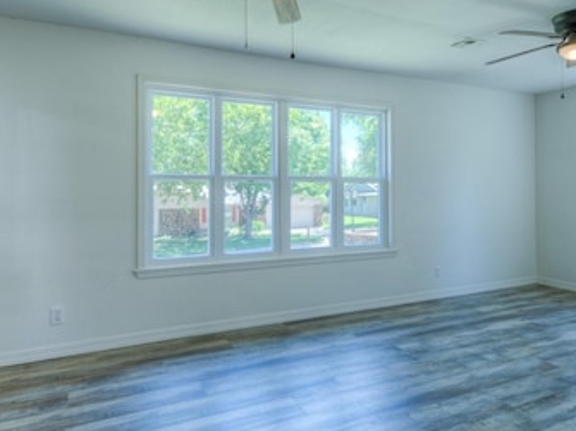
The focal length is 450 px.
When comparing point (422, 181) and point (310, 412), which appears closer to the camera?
point (310, 412)

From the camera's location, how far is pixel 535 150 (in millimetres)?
6090

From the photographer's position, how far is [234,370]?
11.5 ft

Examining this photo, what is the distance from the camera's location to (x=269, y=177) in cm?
463

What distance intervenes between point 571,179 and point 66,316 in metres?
5.93

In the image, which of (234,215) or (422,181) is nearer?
(234,215)

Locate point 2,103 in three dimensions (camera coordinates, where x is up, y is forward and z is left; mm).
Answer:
(889, 3656, 2189)

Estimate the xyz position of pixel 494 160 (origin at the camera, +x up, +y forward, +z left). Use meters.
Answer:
(0.76, 5.83, -2.81)

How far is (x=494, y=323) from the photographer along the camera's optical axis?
4412 millimetres

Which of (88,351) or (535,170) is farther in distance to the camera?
(535,170)

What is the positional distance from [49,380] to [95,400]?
0.59m

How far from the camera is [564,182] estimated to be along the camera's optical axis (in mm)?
5715

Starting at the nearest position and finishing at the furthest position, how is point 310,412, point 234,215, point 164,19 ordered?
1. point 310,412
2. point 164,19
3. point 234,215

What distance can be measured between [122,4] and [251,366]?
2847 millimetres

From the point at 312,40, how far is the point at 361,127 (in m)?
1.46

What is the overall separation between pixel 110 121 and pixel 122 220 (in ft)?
2.83

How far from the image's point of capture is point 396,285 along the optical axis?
5.28m

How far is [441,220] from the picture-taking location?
5481 mm

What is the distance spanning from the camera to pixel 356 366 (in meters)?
3.48

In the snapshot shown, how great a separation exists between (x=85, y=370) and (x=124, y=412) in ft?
2.85

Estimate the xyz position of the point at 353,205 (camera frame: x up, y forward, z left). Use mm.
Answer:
(139, 5110, -771)

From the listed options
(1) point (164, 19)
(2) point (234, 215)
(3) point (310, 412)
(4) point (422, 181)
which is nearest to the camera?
(3) point (310, 412)

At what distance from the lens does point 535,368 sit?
3.33 m
